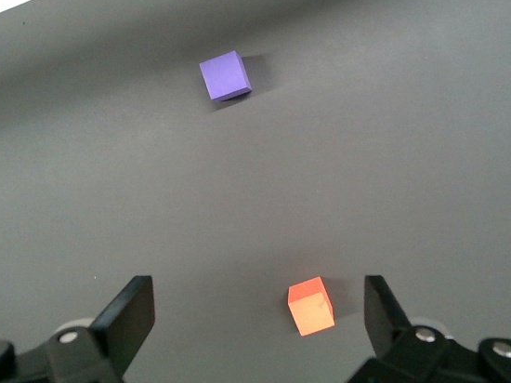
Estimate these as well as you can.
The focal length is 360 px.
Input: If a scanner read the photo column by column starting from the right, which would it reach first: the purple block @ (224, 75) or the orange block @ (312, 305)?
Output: the orange block
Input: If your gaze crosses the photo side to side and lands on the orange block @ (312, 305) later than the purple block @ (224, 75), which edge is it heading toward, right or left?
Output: right
